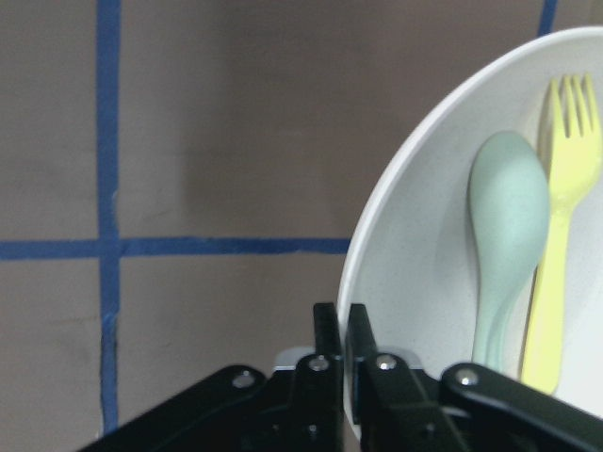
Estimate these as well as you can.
Input: I'd like to know which is nearer the camera: the spot at pixel [326, 151] or the spot at pixel [49, 80].
Output: The spot at pixel [49, 80].
Input: Which object lies further away from the lens, the spot at pixel [248, 153] or the spot at pixel [581, 106]?
Output: The spot at pixel [248, 153].
Input: What is the distance between the camera and the spot at pixel [138, 228] in inches?
Output: 8.9 in.
Input: The spot at pixel [581, 106] and the spot at pixel [34, 66]: distance in inches?
Output: 9.2 in.
Input: How far does the camera sit from the spot at pixel [34, 66] in inches?
Output: 7.7 in.
Input: Would the spot at pixel [160, 420] be more than 5 in from the camera in this shot? Answer yes or no.
Output: No.
